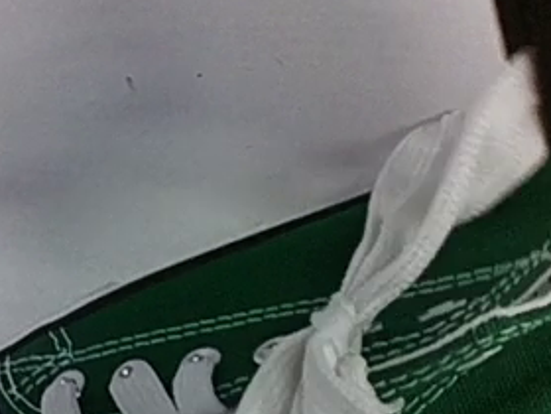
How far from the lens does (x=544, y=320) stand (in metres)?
0.120

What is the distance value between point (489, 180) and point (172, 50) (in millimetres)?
145

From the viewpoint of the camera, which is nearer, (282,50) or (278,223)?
(278,223)

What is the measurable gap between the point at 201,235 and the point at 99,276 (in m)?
0.034

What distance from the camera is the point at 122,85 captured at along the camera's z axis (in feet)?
0.716

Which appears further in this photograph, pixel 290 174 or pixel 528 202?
pixel 290 174

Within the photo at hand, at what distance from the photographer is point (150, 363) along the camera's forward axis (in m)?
0.153

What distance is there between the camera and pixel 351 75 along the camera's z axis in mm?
204

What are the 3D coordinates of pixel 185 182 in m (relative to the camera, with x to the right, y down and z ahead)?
(-0.027, -0.007, 0.200)

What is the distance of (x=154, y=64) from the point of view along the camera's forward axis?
0.219 metres

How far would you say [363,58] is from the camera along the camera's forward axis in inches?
8.07

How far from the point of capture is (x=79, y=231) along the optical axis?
0.201 metres

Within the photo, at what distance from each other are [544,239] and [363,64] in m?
0.101

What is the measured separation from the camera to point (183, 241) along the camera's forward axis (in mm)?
193

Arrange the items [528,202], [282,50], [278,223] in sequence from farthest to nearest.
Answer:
[282,50], [278,223], [528,202]

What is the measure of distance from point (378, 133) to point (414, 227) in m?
0.100

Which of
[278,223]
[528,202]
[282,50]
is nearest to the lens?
[528,202]

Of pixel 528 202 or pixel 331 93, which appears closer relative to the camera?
pixel 528 202

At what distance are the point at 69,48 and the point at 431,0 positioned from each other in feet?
0.414

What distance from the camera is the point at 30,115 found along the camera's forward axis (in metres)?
0.221

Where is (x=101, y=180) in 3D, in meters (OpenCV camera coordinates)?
(-0.055, -0.009, 0.206)

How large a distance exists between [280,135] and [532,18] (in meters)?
0.110

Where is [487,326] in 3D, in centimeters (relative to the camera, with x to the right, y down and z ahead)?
(3.9, 2.1, 11.9)
